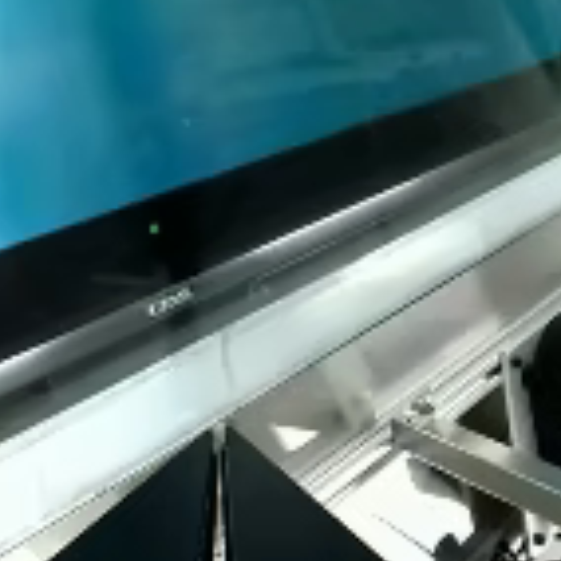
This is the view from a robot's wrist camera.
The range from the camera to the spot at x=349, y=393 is 0.531m.
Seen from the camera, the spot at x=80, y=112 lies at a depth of 0.398m.
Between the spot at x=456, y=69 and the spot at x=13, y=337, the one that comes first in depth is the spot at x=13, y=337.
